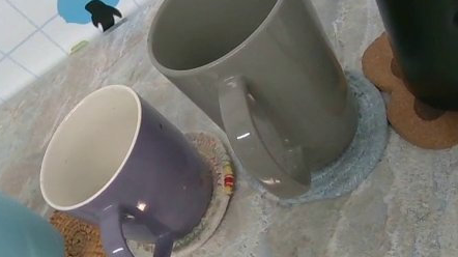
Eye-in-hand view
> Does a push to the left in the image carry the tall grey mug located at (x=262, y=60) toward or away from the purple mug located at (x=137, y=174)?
toward
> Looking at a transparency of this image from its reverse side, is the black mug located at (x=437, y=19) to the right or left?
left
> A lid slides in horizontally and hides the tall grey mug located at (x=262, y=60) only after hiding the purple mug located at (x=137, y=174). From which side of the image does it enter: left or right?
left
